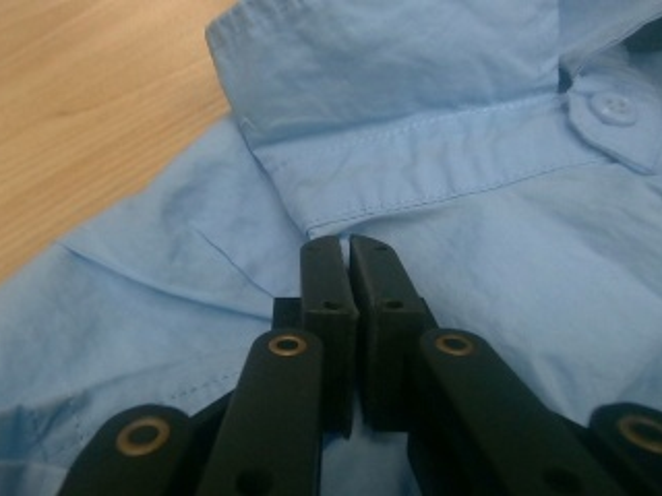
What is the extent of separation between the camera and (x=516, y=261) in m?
0.097

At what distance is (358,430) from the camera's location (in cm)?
8.4

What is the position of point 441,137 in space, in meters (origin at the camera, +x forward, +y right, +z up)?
(0.118, 0.028, 0.029)

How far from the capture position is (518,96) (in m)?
0.122

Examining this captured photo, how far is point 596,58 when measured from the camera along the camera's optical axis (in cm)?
13.2

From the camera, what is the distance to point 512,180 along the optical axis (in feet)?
0.350

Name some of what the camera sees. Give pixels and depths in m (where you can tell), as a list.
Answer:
- collar band (416,156)
- shirt (435,207): 0.104 m

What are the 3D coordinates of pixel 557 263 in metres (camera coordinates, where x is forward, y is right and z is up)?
(0.097, 0.047, -0.003)

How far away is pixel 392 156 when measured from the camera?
11.7 cm

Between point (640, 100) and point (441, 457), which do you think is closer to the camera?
point (441, 457)

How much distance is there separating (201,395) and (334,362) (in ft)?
0.103

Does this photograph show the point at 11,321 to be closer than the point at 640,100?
Yes

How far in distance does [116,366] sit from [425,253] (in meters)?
0.071

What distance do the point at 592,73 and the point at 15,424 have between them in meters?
0.164

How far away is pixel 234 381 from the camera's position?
0.092m

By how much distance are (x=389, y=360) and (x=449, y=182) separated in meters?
0.050

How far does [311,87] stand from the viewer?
0.116m

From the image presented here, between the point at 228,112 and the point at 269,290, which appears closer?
the point at 269,290
